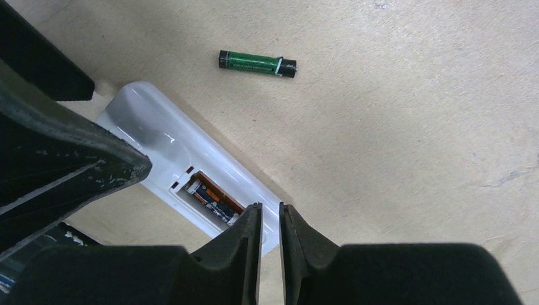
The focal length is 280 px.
range to the remote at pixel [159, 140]	154 millimeters
hand lateral shift for the remote	Left 63 millimeters
